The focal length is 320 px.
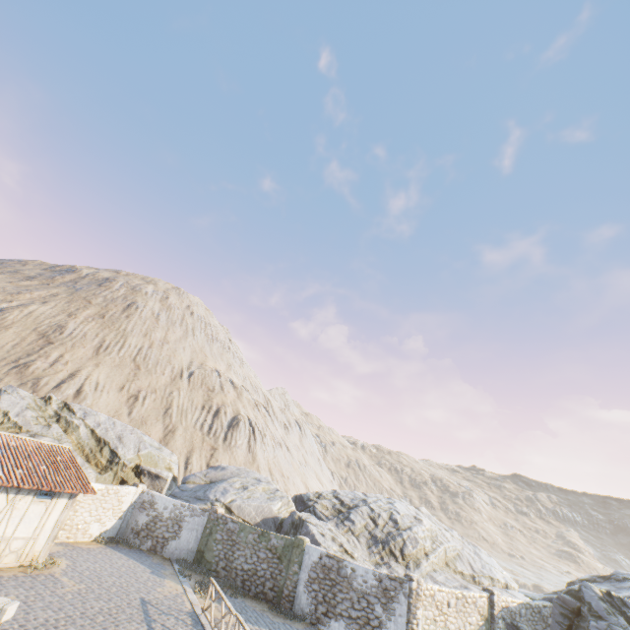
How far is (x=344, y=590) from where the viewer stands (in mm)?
15641

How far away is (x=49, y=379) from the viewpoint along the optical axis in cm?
4084

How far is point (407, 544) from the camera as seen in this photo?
22.4 m

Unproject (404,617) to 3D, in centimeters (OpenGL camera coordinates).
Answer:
(404, -1374, -1430)

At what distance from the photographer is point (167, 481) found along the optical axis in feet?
76.9

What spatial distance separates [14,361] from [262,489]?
132 feet

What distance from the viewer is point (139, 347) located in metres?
58.9

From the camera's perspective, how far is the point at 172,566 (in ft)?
59.8

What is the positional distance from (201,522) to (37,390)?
32.9 m

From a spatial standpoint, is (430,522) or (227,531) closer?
(227,531)

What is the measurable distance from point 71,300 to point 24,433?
50.8 m

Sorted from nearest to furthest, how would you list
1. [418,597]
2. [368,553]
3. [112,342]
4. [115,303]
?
[418,597] → [368,553] → [112,342] → [115,303]

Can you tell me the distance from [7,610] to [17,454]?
12.8 meters

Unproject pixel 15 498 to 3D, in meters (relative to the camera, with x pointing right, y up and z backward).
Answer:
(-12.58, -7.70, -13.22)

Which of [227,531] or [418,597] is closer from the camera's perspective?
[418,597]

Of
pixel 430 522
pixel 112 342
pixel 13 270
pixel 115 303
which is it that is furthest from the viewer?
pixel 13 270

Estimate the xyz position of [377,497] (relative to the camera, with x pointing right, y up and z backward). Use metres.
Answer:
(5.94, -17.35, -29.92)

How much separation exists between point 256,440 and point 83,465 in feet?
112

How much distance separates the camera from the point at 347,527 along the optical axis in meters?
23.1

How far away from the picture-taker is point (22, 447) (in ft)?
49.4

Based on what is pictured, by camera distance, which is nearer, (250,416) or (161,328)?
(250,416)

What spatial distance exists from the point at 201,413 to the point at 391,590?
1709 inches

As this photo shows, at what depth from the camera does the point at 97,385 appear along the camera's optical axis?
45.1 m
